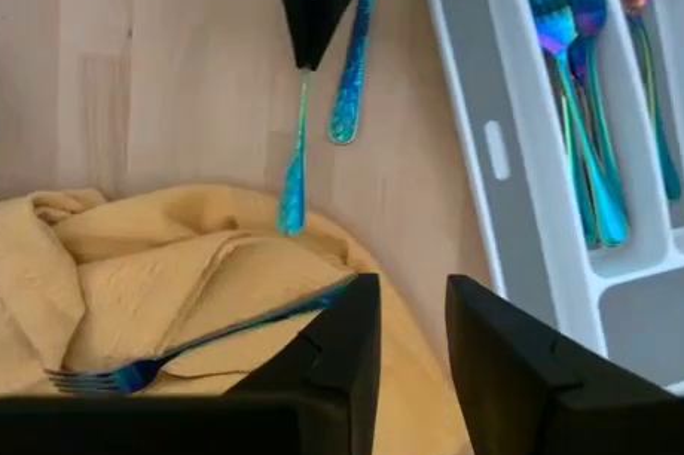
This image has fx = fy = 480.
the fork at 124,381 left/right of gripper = left
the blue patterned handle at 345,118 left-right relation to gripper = left
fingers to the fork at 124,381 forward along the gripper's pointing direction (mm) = 148
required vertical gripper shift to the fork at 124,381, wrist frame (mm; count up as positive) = -144
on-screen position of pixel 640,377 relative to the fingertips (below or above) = below
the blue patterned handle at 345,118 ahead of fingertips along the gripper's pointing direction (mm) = 244
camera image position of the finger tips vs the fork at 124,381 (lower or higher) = higher
